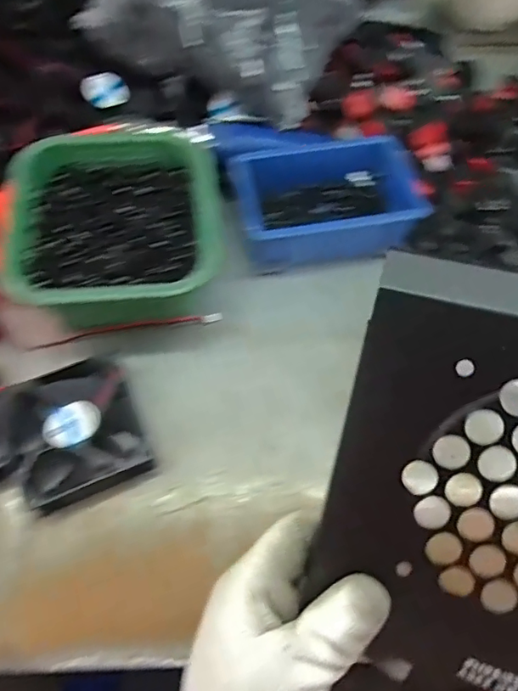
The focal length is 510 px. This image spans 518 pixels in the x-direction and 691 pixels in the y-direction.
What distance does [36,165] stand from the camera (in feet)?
1.338

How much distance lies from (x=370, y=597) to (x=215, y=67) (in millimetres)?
426

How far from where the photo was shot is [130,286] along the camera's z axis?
364 millimetres

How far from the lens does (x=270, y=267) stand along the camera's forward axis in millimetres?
445

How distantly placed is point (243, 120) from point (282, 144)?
5.6cm

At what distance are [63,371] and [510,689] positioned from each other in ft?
1.092

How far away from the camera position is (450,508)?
0.617 ft

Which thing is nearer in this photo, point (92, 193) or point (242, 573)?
point (242, 573)

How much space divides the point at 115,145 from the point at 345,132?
0.731 feet

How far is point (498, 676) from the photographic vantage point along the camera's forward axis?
20.4 centimetres

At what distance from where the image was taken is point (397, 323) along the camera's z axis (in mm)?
178

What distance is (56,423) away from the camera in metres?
0.353

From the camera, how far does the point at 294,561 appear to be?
217mm

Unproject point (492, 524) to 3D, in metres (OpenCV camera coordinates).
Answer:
(0.082, 0.063, 0.186)

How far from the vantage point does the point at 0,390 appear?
0.376 metres

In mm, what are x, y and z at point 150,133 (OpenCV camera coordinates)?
(-95, -186, 441)

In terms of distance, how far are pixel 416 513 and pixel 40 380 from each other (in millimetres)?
301

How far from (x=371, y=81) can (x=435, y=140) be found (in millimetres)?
130

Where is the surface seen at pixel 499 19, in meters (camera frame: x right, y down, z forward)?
(0.287, -0.390, 0.613)

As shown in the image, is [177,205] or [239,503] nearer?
[239,503]

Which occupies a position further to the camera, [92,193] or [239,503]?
[92,193]

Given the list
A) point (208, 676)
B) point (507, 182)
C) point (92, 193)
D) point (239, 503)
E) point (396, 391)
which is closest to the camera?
point (396, 391)

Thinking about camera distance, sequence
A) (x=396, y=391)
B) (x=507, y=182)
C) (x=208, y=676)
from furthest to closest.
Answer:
1. (x=507, y=182)
2. (x=208, y=676)
3. (x=396, y=391)
